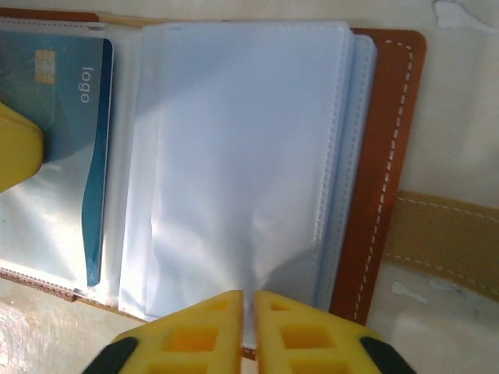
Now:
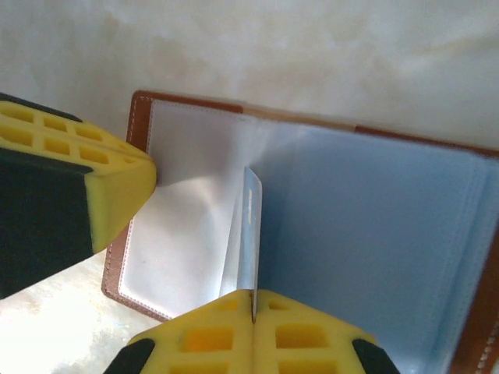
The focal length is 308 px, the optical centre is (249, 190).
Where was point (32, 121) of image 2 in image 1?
out of view
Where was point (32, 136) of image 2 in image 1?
out of view
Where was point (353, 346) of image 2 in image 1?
on the gripper
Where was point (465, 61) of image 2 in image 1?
out of view
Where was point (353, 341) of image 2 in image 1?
on the gripper
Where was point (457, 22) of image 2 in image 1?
out of view
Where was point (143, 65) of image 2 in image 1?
out of view
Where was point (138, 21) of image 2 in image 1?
out of view
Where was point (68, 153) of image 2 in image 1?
out of view
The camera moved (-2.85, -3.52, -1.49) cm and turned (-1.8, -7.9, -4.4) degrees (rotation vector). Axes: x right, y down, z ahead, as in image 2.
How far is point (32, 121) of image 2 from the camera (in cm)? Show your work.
In image 1: out of view, so can't triangulate
Depth by eye: about 11.3 cm
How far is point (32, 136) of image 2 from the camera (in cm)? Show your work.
In image 1: out of view, so can't triangulate
Depth by eye: about 10.1 cm
